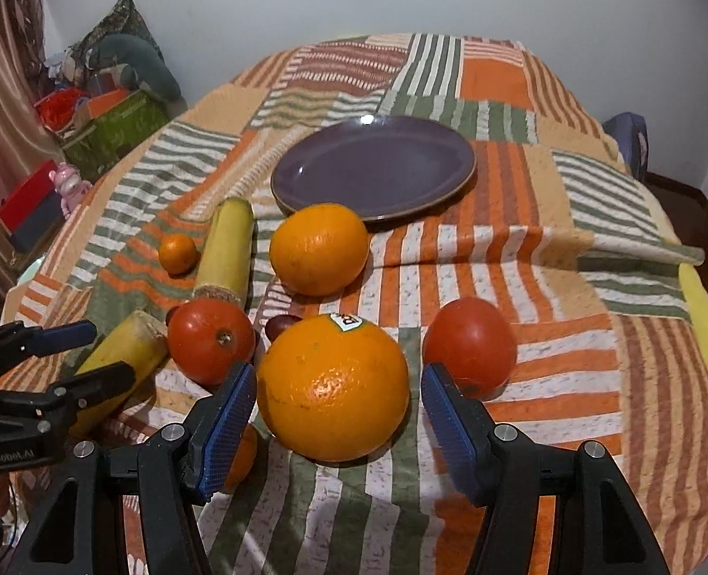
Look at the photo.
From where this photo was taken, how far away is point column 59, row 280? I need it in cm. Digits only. 27.1
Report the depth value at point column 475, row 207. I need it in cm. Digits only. 23.4
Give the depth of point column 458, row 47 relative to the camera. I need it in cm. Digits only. 47.7
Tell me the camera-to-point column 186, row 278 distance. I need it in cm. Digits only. 24.0
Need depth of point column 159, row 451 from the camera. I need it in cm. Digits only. 6.1
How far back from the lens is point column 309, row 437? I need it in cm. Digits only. 10.8
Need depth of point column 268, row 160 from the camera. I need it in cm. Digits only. 33.0
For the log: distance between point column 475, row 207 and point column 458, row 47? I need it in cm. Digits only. 48.3
